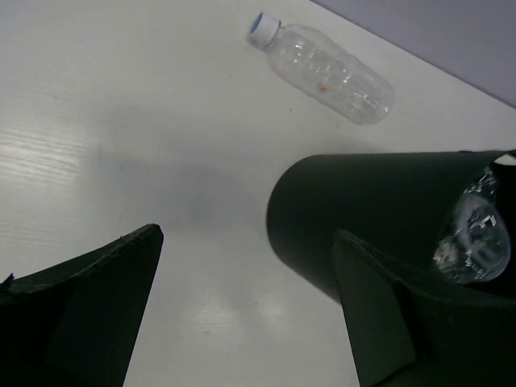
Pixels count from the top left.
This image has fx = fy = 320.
Which way must you shift to be aligned with the labelled bottle seen at (x=305, y=56): left or right?
right
How far from the camera would you say the labelled bottle seen at (x=305, y=56) is?
15.0 inches
